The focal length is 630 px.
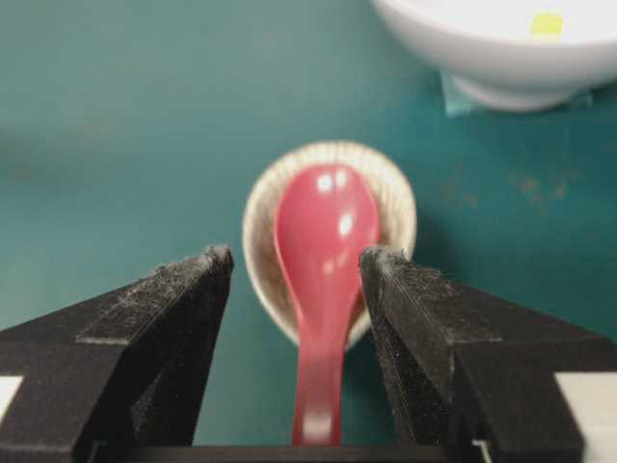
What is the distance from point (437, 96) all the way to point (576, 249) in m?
0.105

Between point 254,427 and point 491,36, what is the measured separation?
0.521 ft

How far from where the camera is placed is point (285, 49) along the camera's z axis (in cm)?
34.4

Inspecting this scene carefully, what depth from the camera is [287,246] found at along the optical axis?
0.776 ft

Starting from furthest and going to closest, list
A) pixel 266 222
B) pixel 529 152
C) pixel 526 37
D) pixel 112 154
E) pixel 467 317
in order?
pixel 112 154 > pixel 529 152 > pixel 266 222 > pixel 526 37 > pixel 467 317

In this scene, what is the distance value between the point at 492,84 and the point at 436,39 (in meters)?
0.031

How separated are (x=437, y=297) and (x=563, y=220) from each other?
161 mm

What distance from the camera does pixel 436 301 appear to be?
11.0cm

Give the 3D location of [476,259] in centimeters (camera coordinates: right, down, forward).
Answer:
(6.7, 0.7, 24.4)

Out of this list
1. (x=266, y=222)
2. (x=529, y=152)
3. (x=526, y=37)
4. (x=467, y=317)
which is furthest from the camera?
(x=529, y=152)

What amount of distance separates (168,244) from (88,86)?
133 millimetres

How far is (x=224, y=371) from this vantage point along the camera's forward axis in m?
0.227

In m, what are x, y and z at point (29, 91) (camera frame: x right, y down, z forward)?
(-0.154, -0.084, 0.351)

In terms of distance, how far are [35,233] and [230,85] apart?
0.407ft

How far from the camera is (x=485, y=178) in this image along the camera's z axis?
269mm

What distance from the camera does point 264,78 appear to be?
1.084ft

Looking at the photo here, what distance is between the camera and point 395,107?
0.304 meters

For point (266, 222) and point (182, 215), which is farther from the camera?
point (182, 215)

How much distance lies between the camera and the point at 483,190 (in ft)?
0.872

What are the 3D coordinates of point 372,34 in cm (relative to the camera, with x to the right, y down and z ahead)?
(3.7, -11.3, 34.3)

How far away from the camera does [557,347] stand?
8.6 cm

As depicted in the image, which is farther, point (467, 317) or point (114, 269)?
point (114, 269)

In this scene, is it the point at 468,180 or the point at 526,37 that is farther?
the point at 468,180
